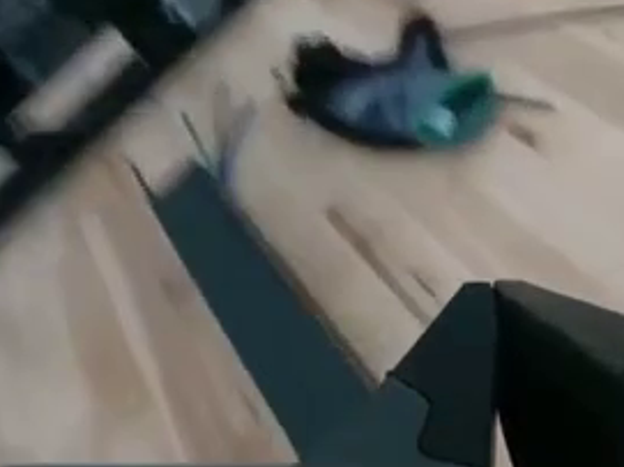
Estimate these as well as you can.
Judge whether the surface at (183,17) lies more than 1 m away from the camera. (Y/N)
N

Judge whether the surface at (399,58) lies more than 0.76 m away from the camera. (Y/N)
N

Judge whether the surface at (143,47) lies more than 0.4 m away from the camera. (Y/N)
Y

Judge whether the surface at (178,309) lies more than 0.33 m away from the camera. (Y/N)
Y

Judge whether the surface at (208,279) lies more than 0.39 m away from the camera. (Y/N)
Y

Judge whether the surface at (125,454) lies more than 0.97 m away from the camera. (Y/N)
N

